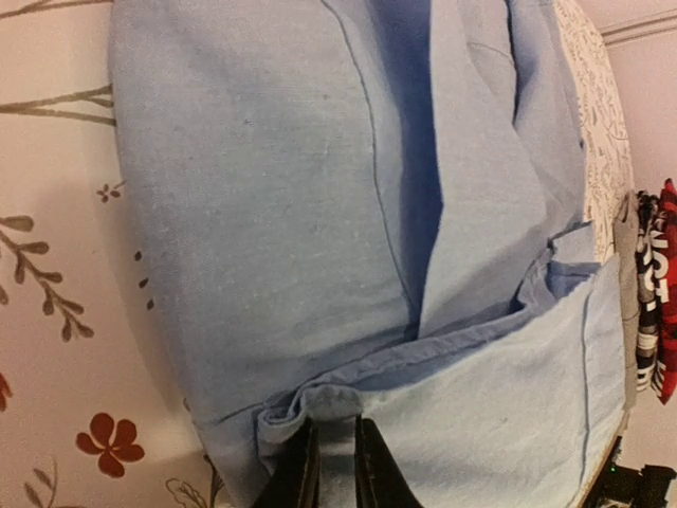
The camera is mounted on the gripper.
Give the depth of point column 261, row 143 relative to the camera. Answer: 8.5 centimetres.
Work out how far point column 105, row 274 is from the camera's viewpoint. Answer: 6.8 centimetres.
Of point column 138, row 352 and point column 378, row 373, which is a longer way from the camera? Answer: Point column 378, row 373.
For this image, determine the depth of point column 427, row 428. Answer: 10.9 centimetres.
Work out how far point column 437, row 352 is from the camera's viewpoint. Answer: 11.0 centimetres.
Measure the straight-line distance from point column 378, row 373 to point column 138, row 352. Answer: 6.4 centimetres.
